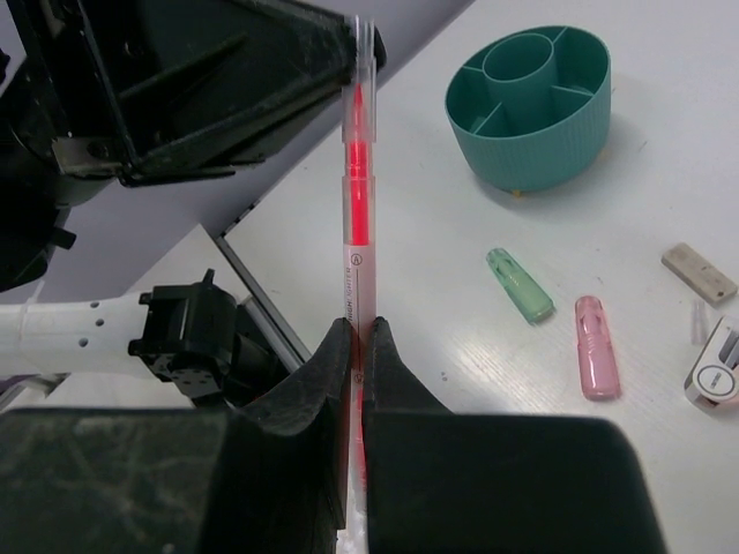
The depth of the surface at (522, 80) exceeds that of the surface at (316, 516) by 321 mm.
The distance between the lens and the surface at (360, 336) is 131 mm.
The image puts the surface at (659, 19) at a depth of 510 mm.
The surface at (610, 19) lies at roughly 542 mm from the camera.
